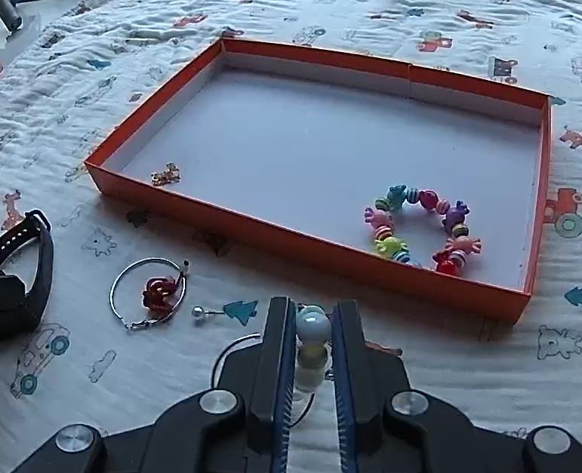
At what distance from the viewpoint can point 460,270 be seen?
0.255 m

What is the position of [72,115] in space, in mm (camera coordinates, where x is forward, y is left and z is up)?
(415, 219, 115)

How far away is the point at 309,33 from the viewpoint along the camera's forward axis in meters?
0.457

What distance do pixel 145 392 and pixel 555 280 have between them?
23.9 centimetres

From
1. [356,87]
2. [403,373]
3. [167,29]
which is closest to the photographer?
[403,373]

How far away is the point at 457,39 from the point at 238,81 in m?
0.226

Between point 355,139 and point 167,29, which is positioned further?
point 167,29

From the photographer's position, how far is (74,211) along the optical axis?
325 mm

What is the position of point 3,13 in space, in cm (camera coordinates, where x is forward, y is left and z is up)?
(65.8, 53.5, 38.9)

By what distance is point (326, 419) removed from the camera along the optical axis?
0.694 ft

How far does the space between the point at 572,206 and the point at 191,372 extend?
0.860ft

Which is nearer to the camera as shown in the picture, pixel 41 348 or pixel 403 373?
pixel 403 373

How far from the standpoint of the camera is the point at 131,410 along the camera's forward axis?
0.222 meters

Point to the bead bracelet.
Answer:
(312, 332)

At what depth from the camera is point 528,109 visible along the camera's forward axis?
12.59 inches

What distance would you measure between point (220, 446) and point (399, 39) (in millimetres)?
439

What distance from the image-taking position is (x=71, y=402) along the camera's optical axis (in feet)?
0.741

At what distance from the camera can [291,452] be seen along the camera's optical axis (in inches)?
7.95
